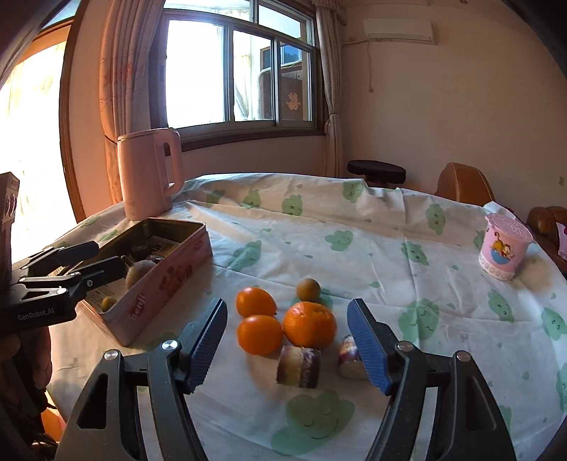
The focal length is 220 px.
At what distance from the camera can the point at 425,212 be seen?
13.52 inches

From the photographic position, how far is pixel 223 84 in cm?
121.2

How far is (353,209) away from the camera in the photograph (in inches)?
15.24

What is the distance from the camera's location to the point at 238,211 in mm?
429

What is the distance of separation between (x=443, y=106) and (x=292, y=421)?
2.57 m

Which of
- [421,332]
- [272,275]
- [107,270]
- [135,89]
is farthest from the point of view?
[135,89]

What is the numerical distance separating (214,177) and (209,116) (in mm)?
1092

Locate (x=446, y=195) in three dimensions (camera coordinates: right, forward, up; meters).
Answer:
(1.109, 1.175, 0.333)

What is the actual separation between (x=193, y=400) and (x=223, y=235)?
270 mm

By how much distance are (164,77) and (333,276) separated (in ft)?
4.50

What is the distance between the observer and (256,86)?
145.9 cm

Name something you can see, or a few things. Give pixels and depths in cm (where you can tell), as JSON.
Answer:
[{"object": "small tan fruit", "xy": [308, 289], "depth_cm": 21.9}, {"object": "pink cartoon cup", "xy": [503, 248]}]

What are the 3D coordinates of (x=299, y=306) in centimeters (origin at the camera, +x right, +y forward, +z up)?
(1.2, 17.8, -5.3)

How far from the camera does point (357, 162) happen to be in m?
1.98

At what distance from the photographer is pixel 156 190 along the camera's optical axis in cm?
44.2

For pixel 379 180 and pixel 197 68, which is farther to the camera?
pixel 379 180

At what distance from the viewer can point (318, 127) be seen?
6.899 ft

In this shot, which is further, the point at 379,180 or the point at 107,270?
the point at 379,180
